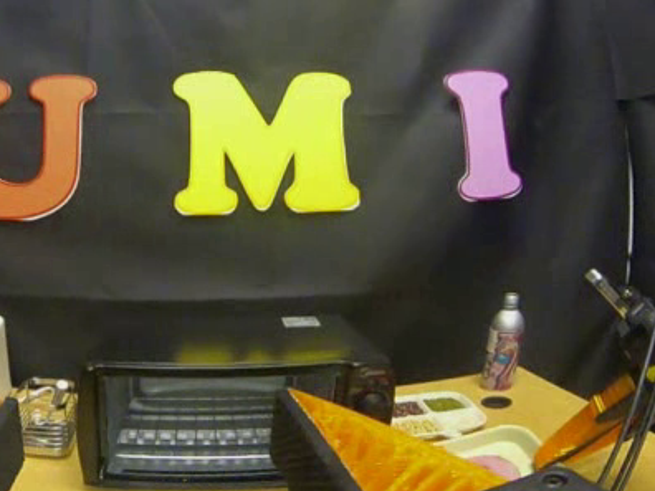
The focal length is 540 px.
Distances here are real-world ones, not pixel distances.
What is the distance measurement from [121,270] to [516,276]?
0.745 metres

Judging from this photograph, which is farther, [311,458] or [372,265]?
[372,265]

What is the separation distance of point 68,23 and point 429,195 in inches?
29.51

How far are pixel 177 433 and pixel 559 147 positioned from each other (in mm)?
914

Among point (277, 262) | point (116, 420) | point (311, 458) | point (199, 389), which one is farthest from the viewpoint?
point (277, 262)

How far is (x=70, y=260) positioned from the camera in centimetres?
79.7

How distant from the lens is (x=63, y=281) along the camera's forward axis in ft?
2.607

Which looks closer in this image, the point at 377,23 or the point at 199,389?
the point at 199,389

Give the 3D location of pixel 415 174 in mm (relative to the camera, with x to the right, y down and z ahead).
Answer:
(164, -139, 946)

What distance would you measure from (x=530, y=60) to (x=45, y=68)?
0.960m

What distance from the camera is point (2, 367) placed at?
0.636 meters

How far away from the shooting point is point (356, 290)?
3.032ft

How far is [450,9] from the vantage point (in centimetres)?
97.0

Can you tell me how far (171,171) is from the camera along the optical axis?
2.767ft

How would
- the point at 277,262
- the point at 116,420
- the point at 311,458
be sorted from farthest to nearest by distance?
the point at 277,262 > the point at 116,420 > the point at 311,458

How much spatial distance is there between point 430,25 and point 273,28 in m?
0.319

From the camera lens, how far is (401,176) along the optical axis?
940 millimetres

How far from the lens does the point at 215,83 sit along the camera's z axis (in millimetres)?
866

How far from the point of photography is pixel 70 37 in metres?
0.791

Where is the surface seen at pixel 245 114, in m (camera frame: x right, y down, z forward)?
(-0.136, -0.255, 0.878)

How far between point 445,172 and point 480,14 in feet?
1.307

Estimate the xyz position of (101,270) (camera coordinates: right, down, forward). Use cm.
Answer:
(-36.6, 5.3, 81.2)

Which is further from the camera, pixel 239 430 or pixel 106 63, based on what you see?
pixel 106 63
